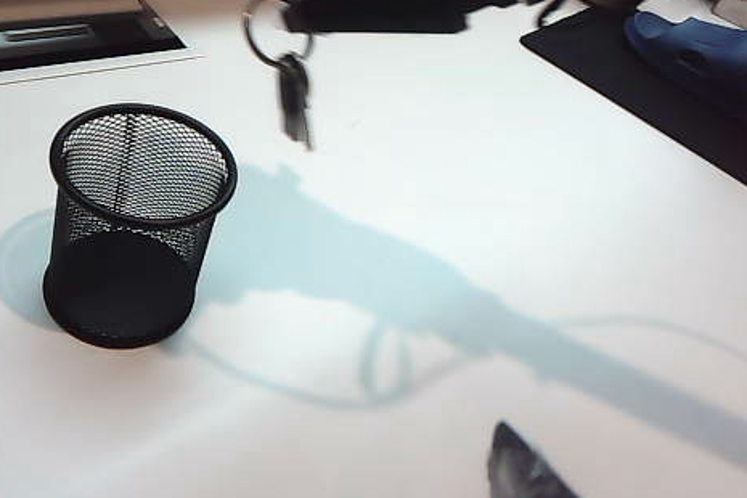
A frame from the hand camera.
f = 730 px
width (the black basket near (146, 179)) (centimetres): 7.5
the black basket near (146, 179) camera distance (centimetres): 40.8
